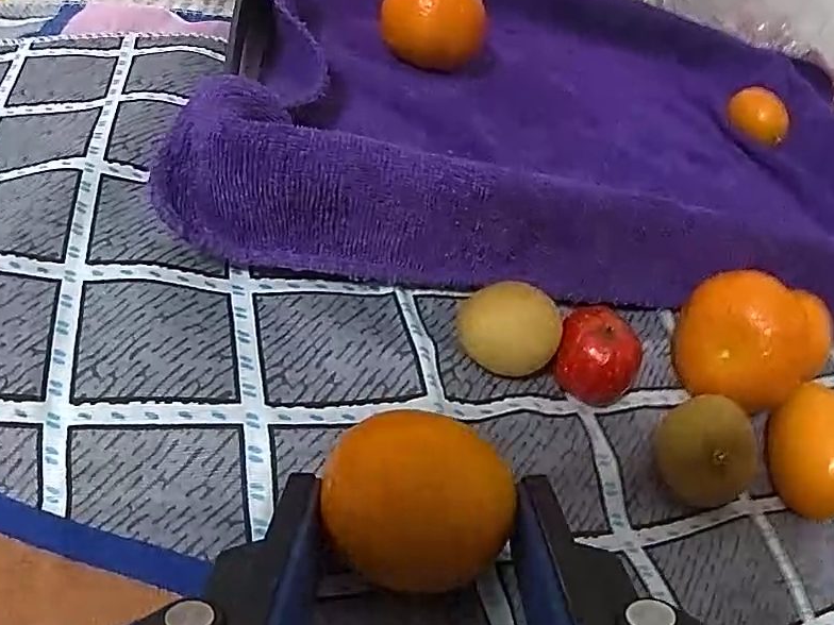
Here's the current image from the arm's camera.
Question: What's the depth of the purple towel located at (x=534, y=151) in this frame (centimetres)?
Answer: 23.0 centimetres.

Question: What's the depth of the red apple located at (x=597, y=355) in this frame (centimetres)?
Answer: 15.6 centimetres.

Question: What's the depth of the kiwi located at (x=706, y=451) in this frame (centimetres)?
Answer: 14.1 centimetres.

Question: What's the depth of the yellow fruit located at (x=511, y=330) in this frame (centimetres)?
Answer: 15.3 centimetres.

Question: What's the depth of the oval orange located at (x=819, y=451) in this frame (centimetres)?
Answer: 14.8 centimetres.

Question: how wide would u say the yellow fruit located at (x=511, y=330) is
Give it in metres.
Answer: 0.026 metres.

